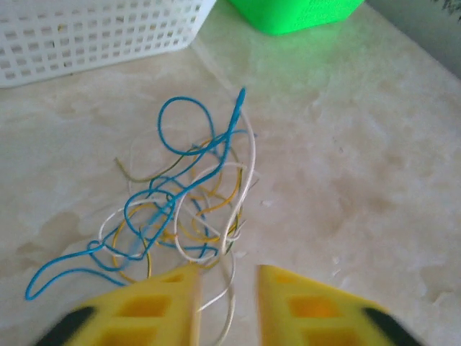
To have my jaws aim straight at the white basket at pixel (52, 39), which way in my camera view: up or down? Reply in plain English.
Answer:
Go up.
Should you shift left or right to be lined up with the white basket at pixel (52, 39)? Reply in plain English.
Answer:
Left!
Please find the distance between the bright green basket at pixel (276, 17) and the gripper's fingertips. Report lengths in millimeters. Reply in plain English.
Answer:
I'd put it at 335 millimetres.
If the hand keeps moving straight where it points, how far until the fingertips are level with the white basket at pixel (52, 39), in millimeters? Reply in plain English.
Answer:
Roughly 152 millimetres ahead of the tips.
